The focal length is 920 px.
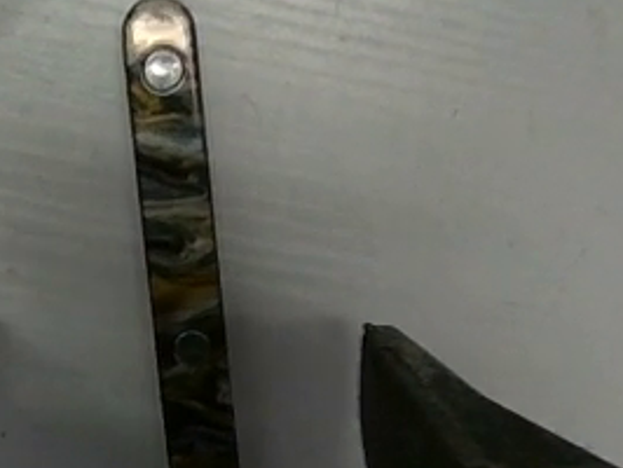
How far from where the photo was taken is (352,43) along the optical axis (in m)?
0.158

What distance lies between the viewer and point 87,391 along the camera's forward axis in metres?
0.160

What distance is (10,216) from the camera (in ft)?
0.501

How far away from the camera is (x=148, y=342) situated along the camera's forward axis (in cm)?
16.1

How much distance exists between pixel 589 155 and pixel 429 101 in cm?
3.0

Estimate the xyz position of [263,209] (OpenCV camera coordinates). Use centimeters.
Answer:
(-0.9, -0.4, 16.0)

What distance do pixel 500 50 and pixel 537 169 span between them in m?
0.022

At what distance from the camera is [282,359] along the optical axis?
16.5 cm

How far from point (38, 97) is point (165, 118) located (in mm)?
23

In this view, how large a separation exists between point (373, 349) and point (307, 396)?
3.3cm

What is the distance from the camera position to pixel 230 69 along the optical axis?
15.5 centimetres

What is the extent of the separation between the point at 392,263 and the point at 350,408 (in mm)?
28

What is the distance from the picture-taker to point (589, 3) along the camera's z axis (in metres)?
0.164

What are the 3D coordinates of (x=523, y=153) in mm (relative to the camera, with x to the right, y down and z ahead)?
(37, -14, 166)

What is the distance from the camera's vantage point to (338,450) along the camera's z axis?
0.557 feet

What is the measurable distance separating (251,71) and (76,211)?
38 millimetres

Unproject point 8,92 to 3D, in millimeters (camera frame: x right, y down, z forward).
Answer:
(-51, -24, 149)

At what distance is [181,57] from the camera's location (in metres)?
0.149
